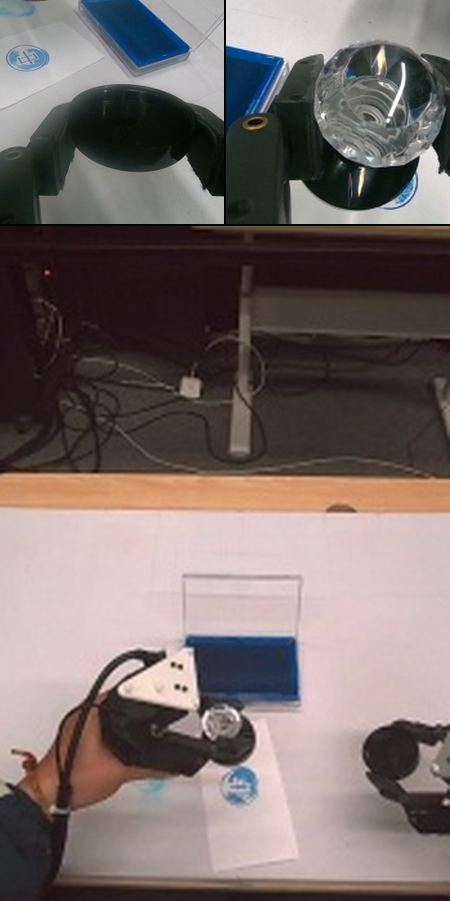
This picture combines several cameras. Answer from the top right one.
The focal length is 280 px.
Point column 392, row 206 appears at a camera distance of 17.8 centimeters.
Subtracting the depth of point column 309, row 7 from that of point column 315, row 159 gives -18.8 centimeters.
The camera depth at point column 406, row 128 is 7.3 centimeters.
